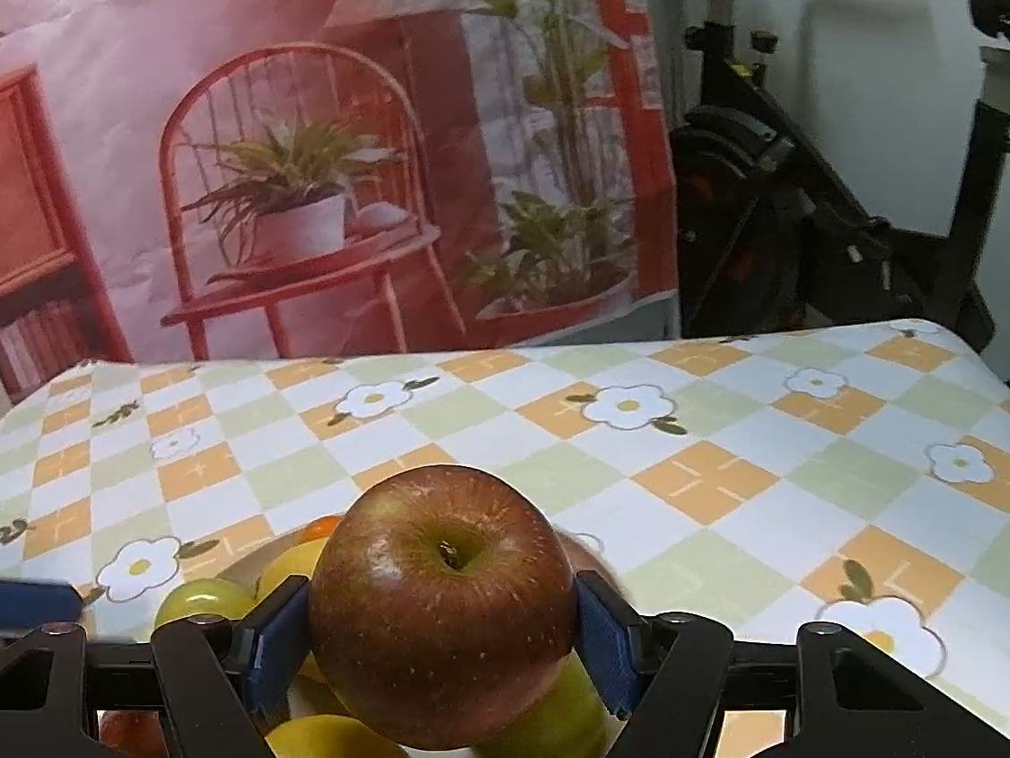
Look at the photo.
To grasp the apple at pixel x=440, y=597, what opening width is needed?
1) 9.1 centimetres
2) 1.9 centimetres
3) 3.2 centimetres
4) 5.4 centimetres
4)
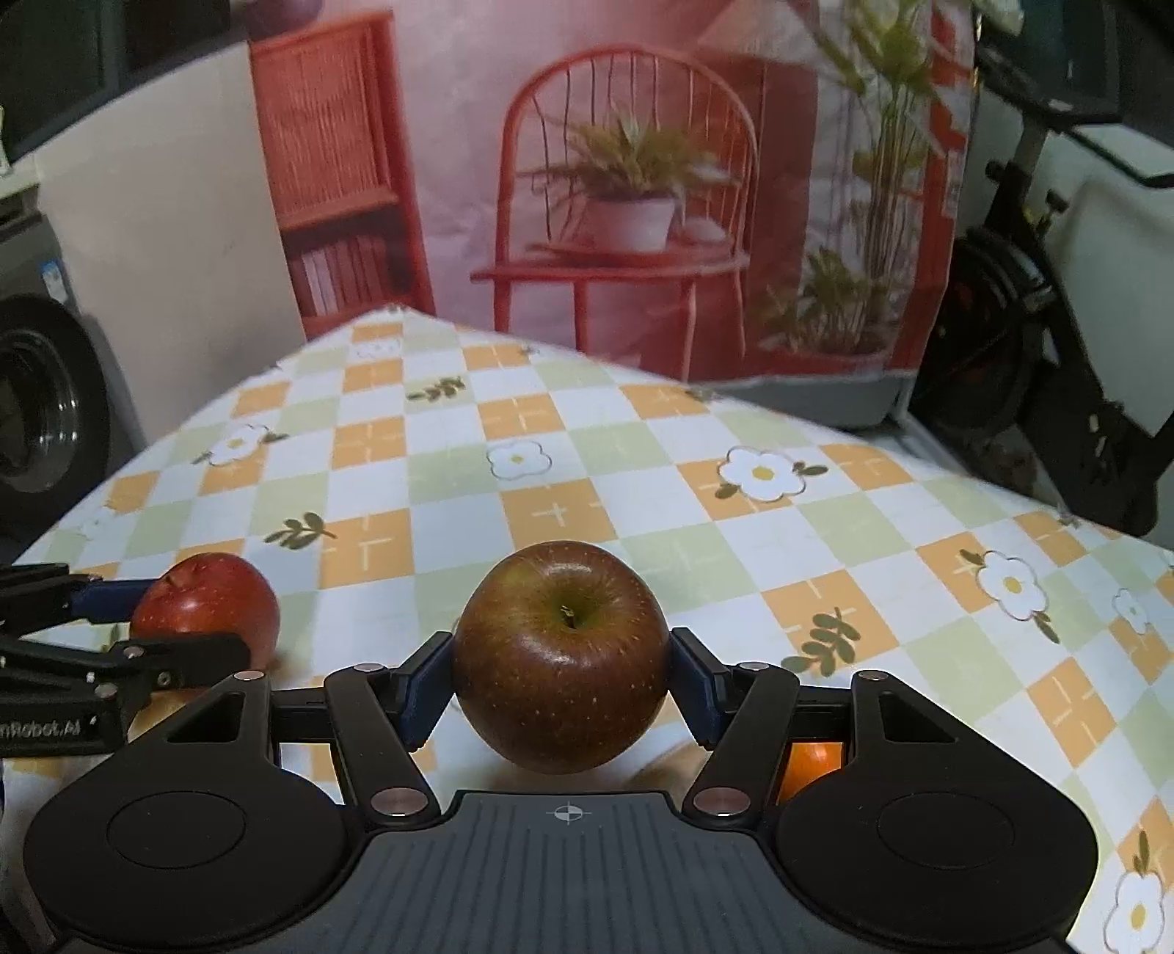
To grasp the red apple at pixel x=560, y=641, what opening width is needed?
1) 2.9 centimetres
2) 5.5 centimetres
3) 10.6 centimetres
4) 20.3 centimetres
2)
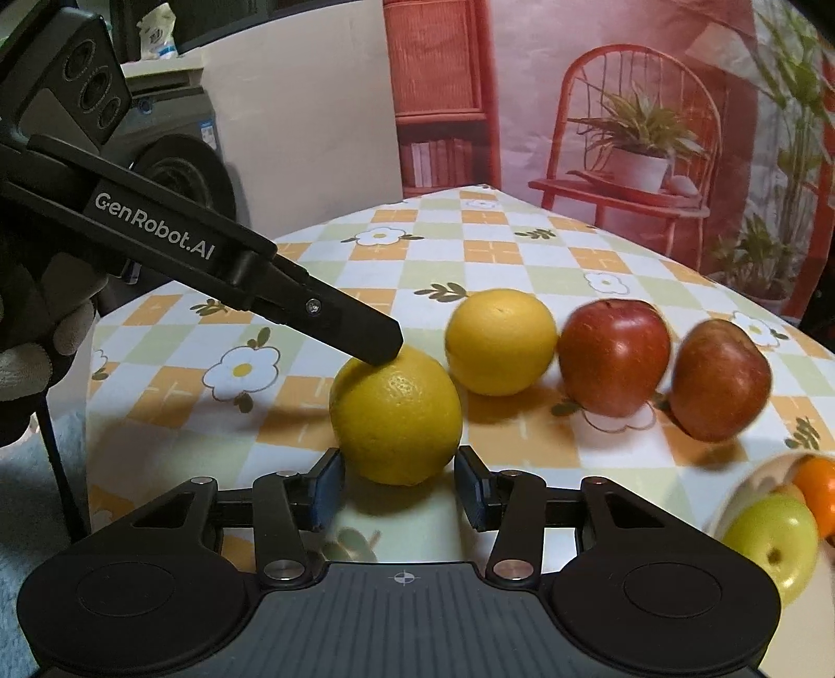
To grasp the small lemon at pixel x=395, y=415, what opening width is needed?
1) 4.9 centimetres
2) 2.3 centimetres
1)
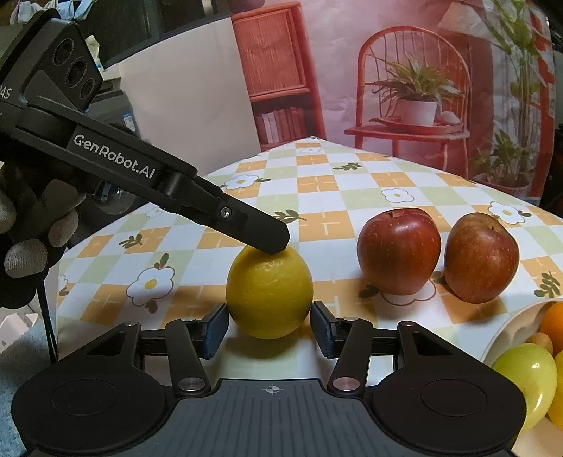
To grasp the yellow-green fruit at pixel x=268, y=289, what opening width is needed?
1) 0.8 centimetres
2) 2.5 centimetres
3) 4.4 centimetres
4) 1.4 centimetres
3)
